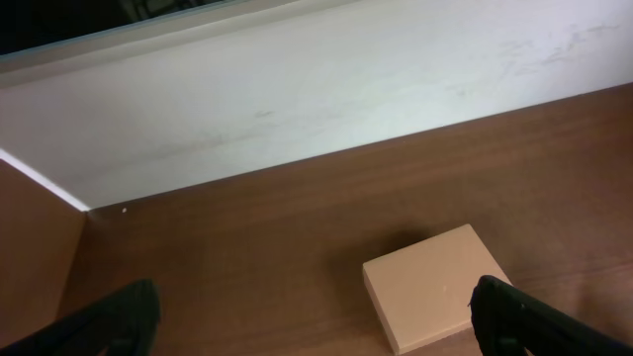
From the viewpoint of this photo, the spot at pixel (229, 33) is 54.1 cm away.
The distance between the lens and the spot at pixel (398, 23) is 58.0 cm.
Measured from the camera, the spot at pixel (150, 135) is 68.0 cm away.
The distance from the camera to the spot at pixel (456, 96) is 74.5 cm.
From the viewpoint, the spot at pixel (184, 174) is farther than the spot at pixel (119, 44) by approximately 27.2 cm.
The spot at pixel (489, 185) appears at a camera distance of 70.1 cm.
